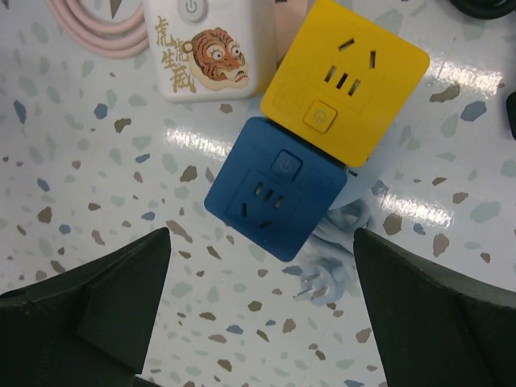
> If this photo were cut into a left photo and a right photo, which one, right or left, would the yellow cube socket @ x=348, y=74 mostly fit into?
Right
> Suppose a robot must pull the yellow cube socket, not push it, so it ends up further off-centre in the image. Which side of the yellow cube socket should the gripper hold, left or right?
Right
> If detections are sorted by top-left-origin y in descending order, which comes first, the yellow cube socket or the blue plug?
The blue plug
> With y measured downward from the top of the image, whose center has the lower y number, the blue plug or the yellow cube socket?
The yellow cube socket
